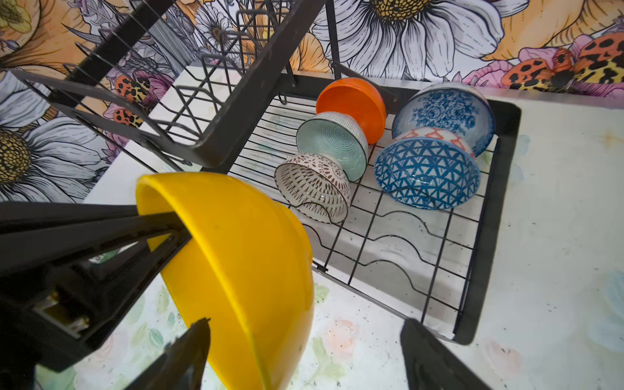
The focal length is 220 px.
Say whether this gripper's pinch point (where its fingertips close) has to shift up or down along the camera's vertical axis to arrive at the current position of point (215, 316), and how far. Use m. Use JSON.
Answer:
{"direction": "down", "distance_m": 0.026}

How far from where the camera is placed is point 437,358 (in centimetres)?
7.5

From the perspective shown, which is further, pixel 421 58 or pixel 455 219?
pixel 421 58

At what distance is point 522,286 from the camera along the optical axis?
10.22 inches

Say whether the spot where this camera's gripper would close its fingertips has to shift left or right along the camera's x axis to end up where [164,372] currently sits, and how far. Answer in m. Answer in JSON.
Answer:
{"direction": "left", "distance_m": 0.038}

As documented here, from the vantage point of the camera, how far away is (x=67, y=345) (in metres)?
0.099

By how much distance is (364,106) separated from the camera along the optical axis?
31.7 cm

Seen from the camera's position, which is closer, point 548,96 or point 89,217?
point 89,217

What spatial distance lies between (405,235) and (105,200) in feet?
2.093

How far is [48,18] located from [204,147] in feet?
2.190

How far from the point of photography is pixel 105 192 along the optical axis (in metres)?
0.517

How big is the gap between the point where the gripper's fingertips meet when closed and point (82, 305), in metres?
0.108

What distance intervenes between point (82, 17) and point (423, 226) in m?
0.806

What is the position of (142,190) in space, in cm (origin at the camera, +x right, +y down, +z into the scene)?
(-8.5, -0.8, 11.3)

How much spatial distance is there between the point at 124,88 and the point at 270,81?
68.3 cm

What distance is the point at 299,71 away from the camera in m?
0.546

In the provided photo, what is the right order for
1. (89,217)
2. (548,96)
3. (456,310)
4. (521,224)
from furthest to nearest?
(548,96) > (521,224) > (456,310) > (89,217)

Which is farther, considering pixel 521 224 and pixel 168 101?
pixel 168 101

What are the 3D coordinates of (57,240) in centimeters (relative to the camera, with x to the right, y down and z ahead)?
(-10.7, 1.3, 9.3)

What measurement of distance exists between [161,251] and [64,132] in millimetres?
635

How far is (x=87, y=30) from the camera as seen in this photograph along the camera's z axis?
0.499m

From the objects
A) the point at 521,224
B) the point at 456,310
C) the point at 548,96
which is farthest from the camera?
the point at 548,96

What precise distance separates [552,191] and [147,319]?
62.9 cm

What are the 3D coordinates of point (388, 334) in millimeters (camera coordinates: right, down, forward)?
(104, 150, 274)

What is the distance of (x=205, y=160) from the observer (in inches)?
4.77

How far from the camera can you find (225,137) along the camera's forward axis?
0.401 feet

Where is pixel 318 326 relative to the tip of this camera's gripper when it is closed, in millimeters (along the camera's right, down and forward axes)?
(18, 102, 202)
